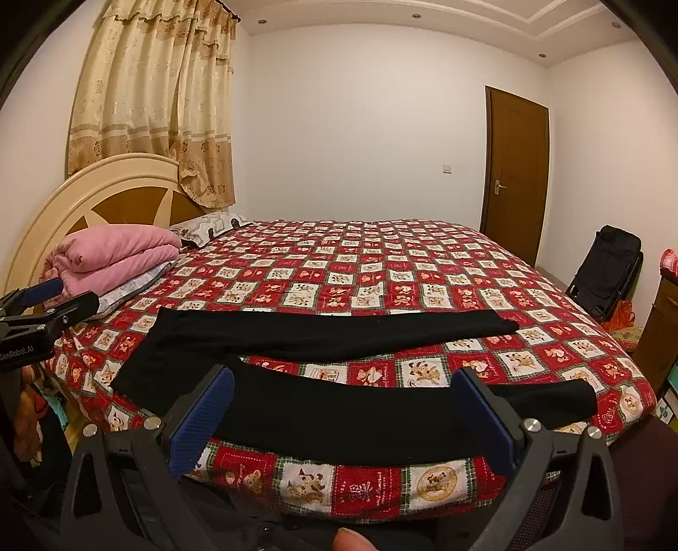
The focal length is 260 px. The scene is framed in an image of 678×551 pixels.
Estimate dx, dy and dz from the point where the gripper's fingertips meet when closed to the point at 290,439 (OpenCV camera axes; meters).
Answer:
(-0.072, 0.170, 0.188)

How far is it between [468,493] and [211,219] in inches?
59.89

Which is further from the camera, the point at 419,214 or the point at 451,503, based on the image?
the point at 419,214

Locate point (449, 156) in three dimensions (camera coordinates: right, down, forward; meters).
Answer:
(1.085, -1.349, 2.200)

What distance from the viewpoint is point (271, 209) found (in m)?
2.52

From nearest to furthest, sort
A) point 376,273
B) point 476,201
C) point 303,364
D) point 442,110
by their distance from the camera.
1. point 303,364
2. point 376,273
3. point 442,110
4. point 476,201

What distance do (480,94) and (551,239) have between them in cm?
180.5

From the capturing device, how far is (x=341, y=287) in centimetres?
76.7

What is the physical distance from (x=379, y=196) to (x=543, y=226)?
2046 millimetres

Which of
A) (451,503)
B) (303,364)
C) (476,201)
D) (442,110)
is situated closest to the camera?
(451,503)

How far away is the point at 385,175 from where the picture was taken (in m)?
2.34

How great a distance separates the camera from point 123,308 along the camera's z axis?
0.59m

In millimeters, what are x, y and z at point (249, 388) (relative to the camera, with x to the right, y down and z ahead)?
(-150, 160, 388)

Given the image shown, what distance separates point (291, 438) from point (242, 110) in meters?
2.88

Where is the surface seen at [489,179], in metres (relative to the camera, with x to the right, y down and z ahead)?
(1.541, -1.164, 2.216)

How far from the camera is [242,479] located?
0.895 feet

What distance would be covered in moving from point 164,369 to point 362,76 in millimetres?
2776

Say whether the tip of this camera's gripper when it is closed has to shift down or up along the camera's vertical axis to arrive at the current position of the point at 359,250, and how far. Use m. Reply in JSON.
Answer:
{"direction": "up", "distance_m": 0.208}

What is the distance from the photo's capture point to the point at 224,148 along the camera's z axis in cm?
170.0

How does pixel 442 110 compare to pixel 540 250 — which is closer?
pixel 442 110

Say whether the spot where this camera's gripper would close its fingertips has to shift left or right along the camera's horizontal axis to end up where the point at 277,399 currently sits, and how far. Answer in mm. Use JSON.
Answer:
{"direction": "left", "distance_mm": 100}

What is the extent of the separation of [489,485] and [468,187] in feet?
8.92

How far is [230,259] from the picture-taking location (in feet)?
3.16

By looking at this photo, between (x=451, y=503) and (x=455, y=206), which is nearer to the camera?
(x=451, y=503)

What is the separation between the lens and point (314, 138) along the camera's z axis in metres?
2.21

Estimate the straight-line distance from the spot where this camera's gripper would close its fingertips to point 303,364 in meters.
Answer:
0.35

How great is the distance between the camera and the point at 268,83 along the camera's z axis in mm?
1956
